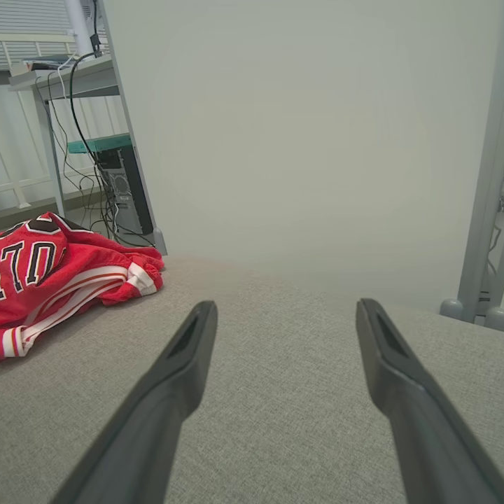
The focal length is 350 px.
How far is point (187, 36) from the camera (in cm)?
76.1
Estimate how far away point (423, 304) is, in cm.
67.7
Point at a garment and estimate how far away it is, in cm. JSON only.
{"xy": [36, 281], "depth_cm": 35.5}
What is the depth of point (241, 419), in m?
0.26
